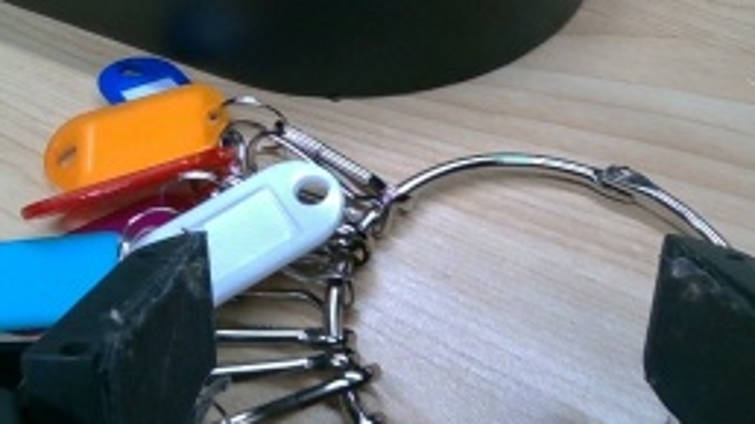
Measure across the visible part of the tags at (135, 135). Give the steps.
Actual size ~ 4.6 cm
Edge pixels: (45, 163), (225, 108)
Apparent size = sqrt((225 - 45)**2 + (163 - 108)**2) = 188 px
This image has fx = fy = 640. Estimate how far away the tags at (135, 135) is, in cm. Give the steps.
Distance = focal length * actual size / apparent size = 640 * 4.6 / 188 = 15.7 cm
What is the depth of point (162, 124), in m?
0.149
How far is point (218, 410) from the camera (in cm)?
12.1
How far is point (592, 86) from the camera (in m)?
0.169
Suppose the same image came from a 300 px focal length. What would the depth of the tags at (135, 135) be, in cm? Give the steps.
Distance = focal length * actual size / apparent size = 300 * 4.6 / 188 = 7.3 cm
